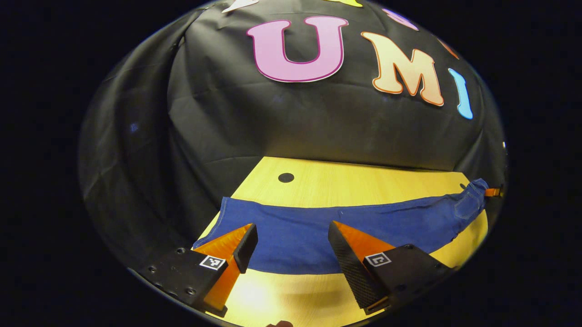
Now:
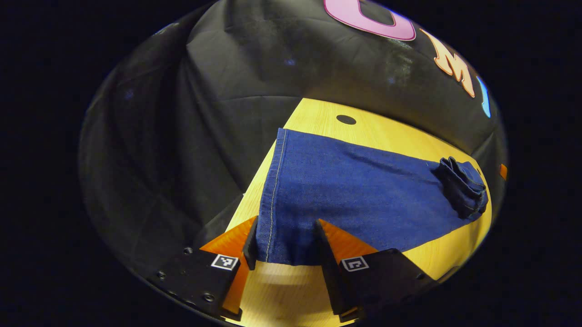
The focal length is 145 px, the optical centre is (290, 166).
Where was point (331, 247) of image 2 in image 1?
on the gripper
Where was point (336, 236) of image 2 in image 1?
on the gripper
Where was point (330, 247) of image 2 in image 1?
on the gripper
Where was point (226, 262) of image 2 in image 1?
on the gripper
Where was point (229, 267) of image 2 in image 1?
on the gripper
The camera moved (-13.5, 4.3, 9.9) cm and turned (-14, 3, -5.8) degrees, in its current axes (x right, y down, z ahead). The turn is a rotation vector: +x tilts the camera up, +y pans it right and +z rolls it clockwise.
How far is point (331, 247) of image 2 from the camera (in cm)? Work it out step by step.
Same point in image 1: it moves with the camera, so can't triangulate
Estimated depth ≈ 7.8 cm
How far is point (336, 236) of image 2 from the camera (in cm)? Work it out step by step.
Same point in image 1: it moves with the camera, so can't triangulate
Estimated depth ≈ 9.1 cm
